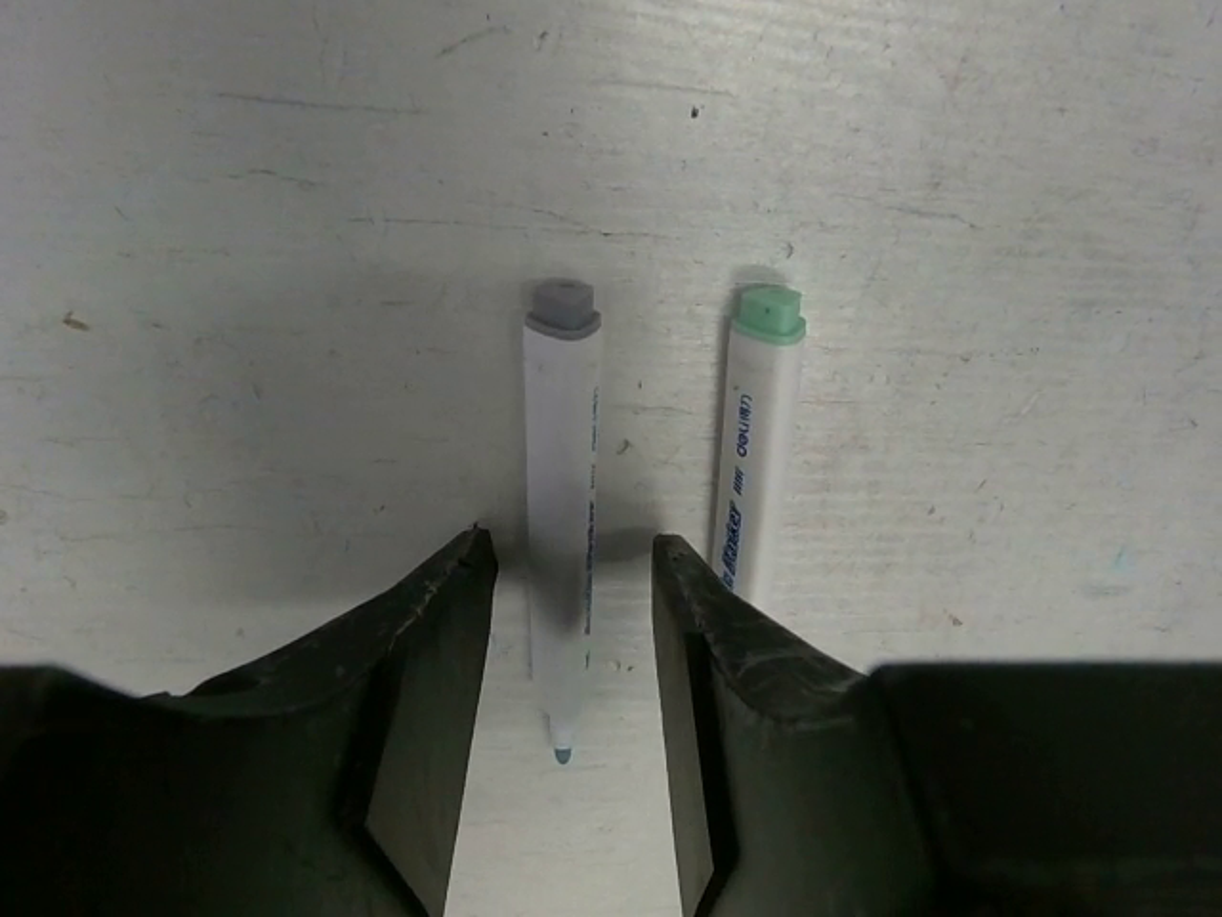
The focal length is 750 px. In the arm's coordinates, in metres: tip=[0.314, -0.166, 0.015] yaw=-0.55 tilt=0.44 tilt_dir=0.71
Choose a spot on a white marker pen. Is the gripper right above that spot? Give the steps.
White marker pen: at (770, 325)
Spot straight below the gripper: (569, 549)
Offset right in the picture ≈ 0.035 m
Offset up in the picture ≈ 0.047 m
Picture right, in the arm's axes = (cos(yaw), sin(yaw)) = (cos(-0.55), sin(-0.55)) = (0.853, -0.523)
Picture up, in the arm's axes = (-sin(yaw), cos(yaw)) = (0.523, 0.853)
Move = offset right * picture right + offset up * picture up = 0.035 * (0.853, -0.523) + 0.047 * (0.523, 0.853) = (0.054, 0.022) m
New position = tip + move = (0.314, -0.166) + (0.054, 0.022) = (0.368, -0.144) m
Distance to move = sqrt(0.054^2 + 0.022^2) = 0.058 m
Lined up (within 0.02 m)? 0.058 >= 0.02, so no
